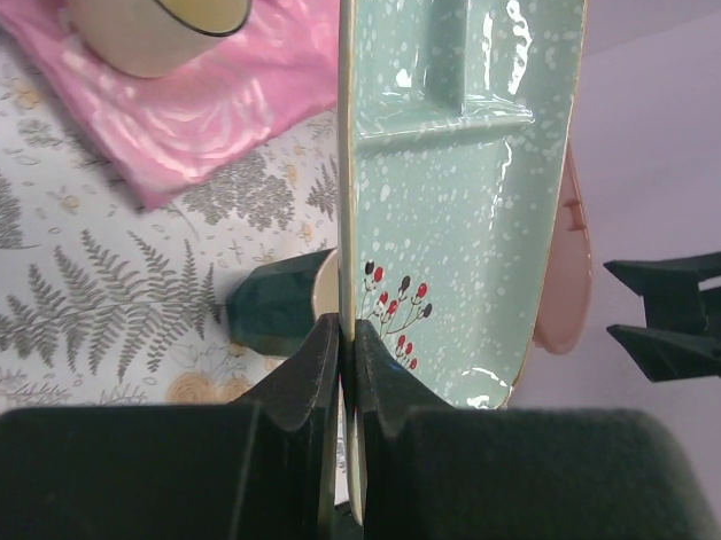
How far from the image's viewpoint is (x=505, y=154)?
0.631 ft

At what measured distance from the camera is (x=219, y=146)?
349mm

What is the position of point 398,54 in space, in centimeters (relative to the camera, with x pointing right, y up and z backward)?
(1.2, 6.9, -14.4)

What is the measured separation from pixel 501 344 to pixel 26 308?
10.47 inches

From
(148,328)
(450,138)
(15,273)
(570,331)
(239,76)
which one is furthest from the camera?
(570,331)

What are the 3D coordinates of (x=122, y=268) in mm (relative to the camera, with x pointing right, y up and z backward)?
(-161, 1, -299)

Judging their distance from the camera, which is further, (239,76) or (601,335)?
(601,335)

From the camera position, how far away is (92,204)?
28.7 cm

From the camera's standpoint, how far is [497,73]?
7.12 inches

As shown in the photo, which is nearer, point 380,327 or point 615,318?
point 380,327

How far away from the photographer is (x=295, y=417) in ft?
0.225

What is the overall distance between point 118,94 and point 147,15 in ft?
0.221

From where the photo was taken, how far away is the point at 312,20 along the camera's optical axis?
18.66 inches

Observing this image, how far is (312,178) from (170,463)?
0.442 metres

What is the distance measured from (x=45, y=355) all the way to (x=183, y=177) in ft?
0.478

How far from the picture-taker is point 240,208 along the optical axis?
38.3 cm

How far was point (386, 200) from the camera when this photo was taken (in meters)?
0.150

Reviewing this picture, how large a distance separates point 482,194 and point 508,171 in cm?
1.7

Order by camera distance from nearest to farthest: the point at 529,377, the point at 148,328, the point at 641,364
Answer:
the point at 148,328, the point at 641,364, the point at 529,377

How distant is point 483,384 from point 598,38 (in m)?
0.846

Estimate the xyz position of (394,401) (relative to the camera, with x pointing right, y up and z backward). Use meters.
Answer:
(0.006, -0.023, -0.079)

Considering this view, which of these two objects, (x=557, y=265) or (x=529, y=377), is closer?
(x=557, y=265)

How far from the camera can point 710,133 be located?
2.400 feet
